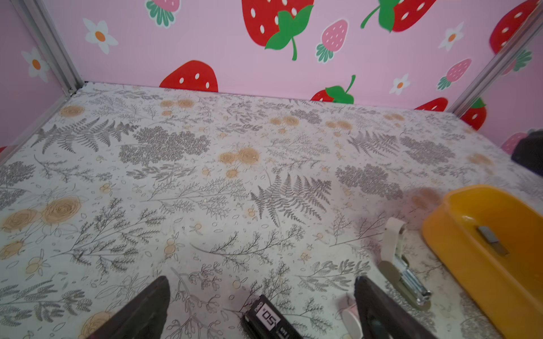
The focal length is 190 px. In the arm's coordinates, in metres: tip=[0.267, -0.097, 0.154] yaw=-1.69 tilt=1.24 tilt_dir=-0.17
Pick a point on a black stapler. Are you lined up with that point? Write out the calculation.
Black stapler: at (267, 317)
Spot straight below the gripper: (243, 333)
Gap right in the picture ~ 0.020 m
Gap up in the picture ~ 0.007 m
Picture right, in the arm's axes = (cos(yaw), sin(yaw)) = (cos(-1.69), sin(-1.69)) = (-0.119, -0.993)
Picture up, in the arm's axes = (-sin(yaw), cos(yaw)) = (0.993, -0.119)
Move = gap right * picture right + gap up * picture up = 0.020 * (-0.119, -0.993) + 0.007 * (0.993, -0.119) = (0.005, -0.021) m
Target = tip + move = (0.267, -0.097) + (0.005, -0.021) = (0.272, -0.118) m
Length of the move = sqrt(0.005**2 + (-0.021)**2) = 0.022 m
Lined up (within 0.02 m)? 0.022 >= 0.02, so no
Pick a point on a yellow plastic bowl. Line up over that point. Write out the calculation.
Yellow plastic bowl: at (476, 282)
Spot straight below the gripper: (243, 333)
Gap right in the picture ~ 0.289 m
Gap up in the picture ~ 0.047 m
Picture right, in the arm's axes = (cos(yaw), sin(yaw)) = (cos(-1.69), sin(-1.69)) = (-0.119, -0.993)
Picture up, in the arm's axes = (-sin(yaw), cos(yaw)) = (0.993, -0.119)
Move = gap right * picture right + gap up * picture up = 0.289 * (-0.119, -0.993) + 0.047 * (0.993, -0.119) = (0.012, -0.293) m
Target = tip + move = (0.267, -0.097) + (0.012, -0.293) = (0.279, -0.390) m
Length of the move = sqrt(0.012**2 + (-0.293)**2) = 0.293 m
Lined up to begin with (within 0.02 m)? 0.293 >= 0.02, so no
